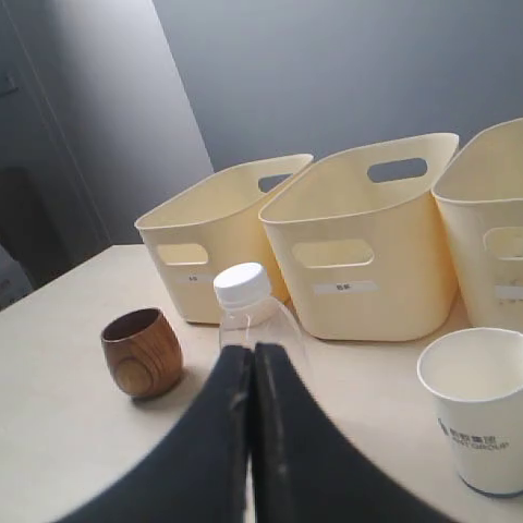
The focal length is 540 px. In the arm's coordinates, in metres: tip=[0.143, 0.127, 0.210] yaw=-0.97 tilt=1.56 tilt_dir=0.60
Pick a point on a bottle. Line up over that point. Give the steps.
Bottle: pixel (248, 305)
Spot straight below the gripper: below the picture
Gap right in the picture ≈ -0.037 m
Gap up in the picture ≈ 0.238 m
Picture right, in the arm's axes = (cos(yaw), sin(yaw)) = (cos(-0.97), sin(-0.97)) = (0.565, -0.825)
Picture up, in the arm's axes = (-sin(yaw), cos(yaw)) = (0.825, 0.565)
Move = gap right · picture right + gap up · picture up = -0.037 · (0.565, -0.825) + 0.238 · (0.825, 0.565) = (0.175, 0.165) m
Target = tip + move = (0.143, 0.127) + (0.175, 0.165) = (0.318, 0.292) m
Distance to move = √(0.175² + 0.165²) = 0.241 m
Lined up already (within 0.02 m)? 0.241 ≥ 0.02, so no
